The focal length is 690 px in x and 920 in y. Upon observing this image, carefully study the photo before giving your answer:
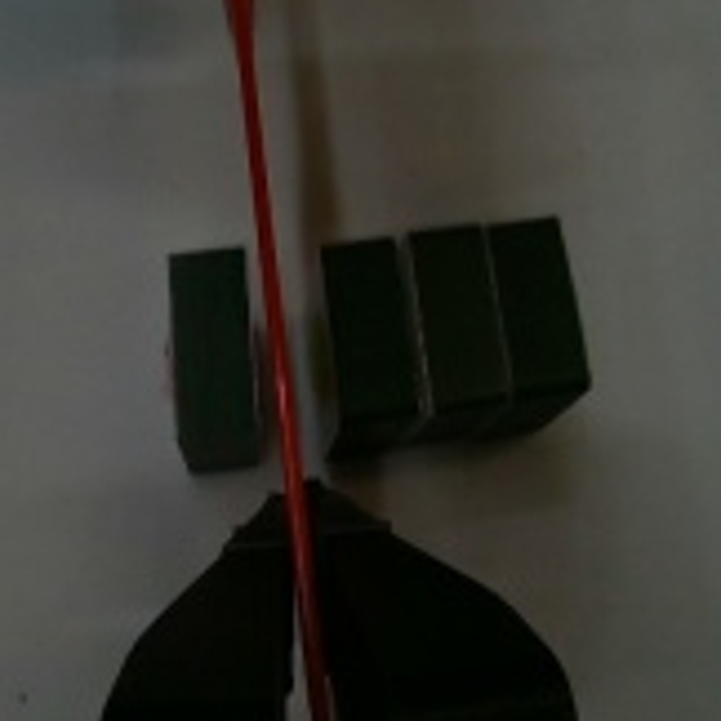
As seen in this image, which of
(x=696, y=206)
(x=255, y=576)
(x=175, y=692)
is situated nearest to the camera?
(x=175, y=692)

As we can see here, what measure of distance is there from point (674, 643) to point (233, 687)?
144mm

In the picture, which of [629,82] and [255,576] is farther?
[629,82]

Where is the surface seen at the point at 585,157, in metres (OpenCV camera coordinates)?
(0.067, -0.045, 0.215)

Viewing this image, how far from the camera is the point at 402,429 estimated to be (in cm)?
15.9

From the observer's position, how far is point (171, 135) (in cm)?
20.0

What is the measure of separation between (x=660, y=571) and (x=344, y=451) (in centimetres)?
8.6

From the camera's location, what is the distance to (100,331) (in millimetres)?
183

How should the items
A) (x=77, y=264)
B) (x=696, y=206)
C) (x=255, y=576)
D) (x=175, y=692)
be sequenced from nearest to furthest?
(x=175, y=692) → (x=255, y=576) → (x=77, y=264) → (x=696, y=206)

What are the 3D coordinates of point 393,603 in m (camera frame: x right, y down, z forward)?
(0.004, 0.024, 0.089)

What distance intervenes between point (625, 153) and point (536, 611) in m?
0.108

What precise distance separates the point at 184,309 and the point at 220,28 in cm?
9.0

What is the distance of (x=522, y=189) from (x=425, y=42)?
46mm

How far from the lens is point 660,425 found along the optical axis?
0.641 ft

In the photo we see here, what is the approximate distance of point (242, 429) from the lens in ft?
0.486

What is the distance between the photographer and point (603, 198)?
21.2cm

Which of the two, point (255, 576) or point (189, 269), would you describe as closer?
point (255, 576)

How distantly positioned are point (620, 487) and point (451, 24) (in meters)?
0.116

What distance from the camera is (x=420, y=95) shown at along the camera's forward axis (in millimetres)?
213

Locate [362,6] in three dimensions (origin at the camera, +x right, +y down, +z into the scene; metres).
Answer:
(0.000, -0.083, 0.219)

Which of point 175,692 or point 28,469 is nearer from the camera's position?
point 175,692

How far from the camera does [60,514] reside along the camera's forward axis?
17.0 centimetres

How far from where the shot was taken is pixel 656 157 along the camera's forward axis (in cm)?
21.8
